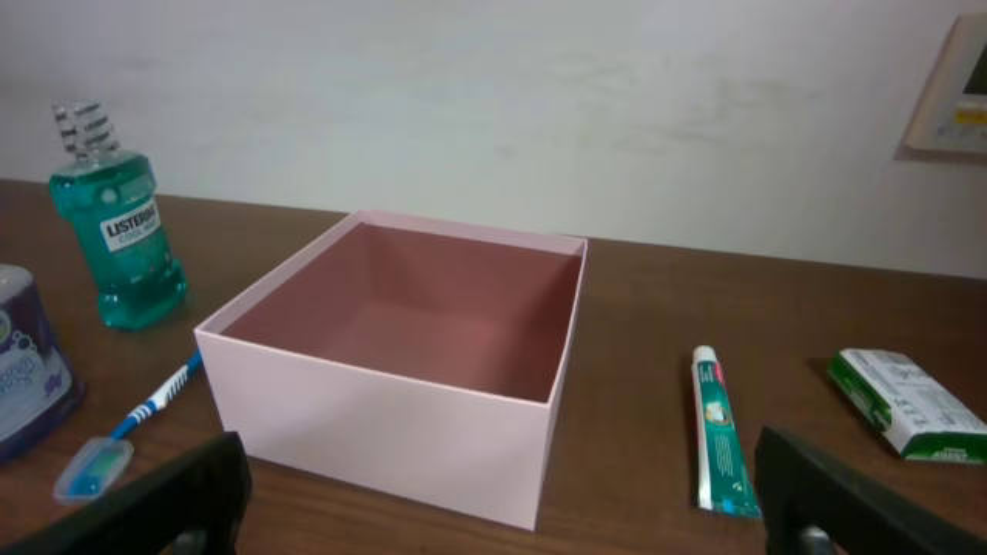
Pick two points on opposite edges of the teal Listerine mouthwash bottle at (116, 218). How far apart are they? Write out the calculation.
True size ≈ 17.6 cm
Edges: (71, 104), (156, 319)
Apparent size = √((156 − 71)² + (319 − 104)²) = 231 px
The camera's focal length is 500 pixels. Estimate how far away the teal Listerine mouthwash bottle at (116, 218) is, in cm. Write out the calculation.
Depth = focal length × true size ÷ apparent size = 500 × 17.6 ÷ 231 = 38.1 cm
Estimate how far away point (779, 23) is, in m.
0.48
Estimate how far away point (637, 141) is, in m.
0.56
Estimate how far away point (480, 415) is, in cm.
23.7
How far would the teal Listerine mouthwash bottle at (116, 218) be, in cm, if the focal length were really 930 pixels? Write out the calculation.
Depth = focal length × true size ÷ apparent size = 930 × 17.6 ÷ 231 = 70.9 cm
